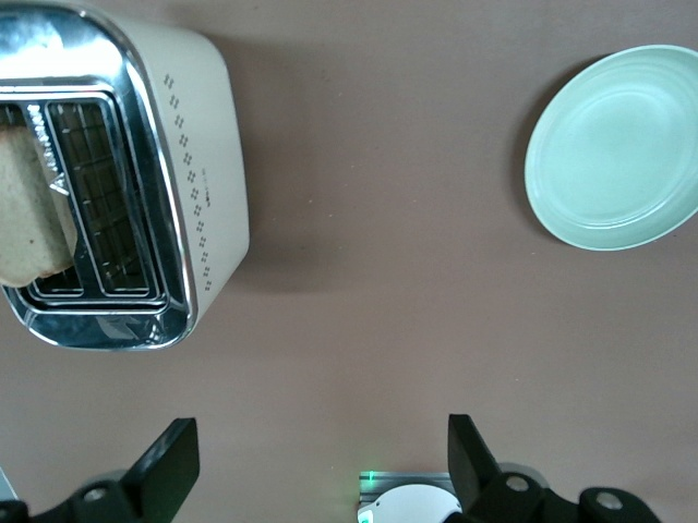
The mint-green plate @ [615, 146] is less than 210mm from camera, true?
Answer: no
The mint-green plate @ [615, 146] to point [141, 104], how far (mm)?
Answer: Best guess: 436mm.
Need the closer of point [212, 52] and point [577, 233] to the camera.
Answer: Point [212, 52] is closer.
